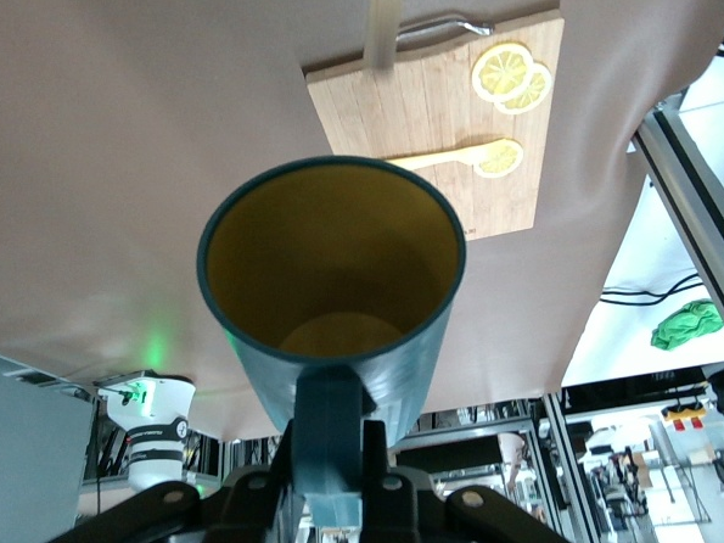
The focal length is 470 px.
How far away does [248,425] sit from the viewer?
1.52 m

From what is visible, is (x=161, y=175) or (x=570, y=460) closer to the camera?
(x=161, y=175)

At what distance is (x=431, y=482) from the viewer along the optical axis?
0.408 feet

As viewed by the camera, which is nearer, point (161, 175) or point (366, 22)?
point (366, 22)

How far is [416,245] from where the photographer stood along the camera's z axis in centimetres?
18.0

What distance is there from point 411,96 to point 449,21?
7.5 centimetres

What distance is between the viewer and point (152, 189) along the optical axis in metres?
0.57

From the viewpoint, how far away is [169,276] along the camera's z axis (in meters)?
0.73

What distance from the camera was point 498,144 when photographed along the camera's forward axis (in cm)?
53.3

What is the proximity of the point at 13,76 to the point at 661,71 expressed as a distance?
0.62 metres

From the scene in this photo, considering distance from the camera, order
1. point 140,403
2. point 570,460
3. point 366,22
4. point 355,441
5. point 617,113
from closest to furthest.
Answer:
point 355,441 < point 366,22 < point 617,113 < point 140,403 < point 570,460

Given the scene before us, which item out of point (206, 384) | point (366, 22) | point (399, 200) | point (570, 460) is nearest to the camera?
point (399, 200)

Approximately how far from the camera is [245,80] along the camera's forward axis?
1.504ft

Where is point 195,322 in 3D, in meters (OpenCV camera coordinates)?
(-0.308, 0.094, 0.871)

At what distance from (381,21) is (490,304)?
24.89 inches

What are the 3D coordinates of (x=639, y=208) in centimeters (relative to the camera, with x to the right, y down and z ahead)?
(41.6, -9.4, 70.2)

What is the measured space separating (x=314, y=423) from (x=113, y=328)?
2.822 ft

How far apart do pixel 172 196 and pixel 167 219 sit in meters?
0.05

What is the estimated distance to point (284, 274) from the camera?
0.648 ft

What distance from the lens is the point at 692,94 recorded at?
0.54 metres

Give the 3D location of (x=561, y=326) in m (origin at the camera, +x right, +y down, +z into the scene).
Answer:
(0.454, 0.126, 1.063)

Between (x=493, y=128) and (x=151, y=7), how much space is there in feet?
1.14

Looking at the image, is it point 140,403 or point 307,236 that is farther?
point 140,403
